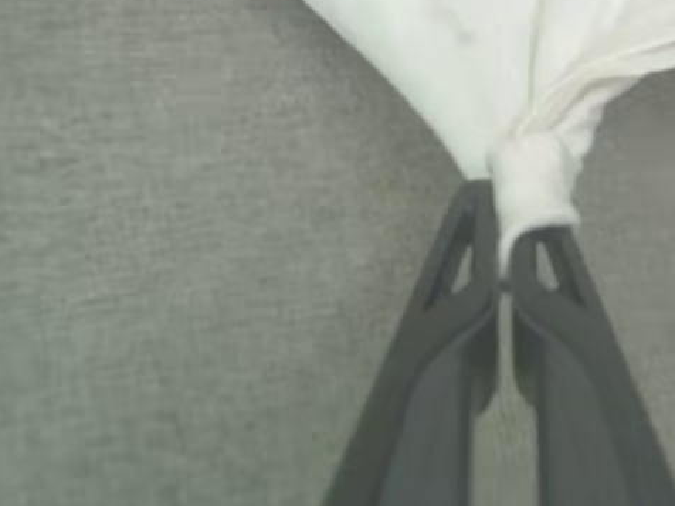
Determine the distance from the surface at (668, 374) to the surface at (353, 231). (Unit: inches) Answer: About 4in apart.
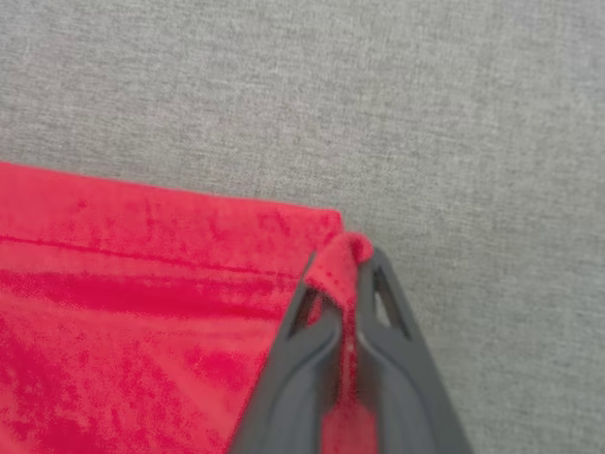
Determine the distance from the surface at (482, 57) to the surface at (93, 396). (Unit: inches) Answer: About 7in apart.
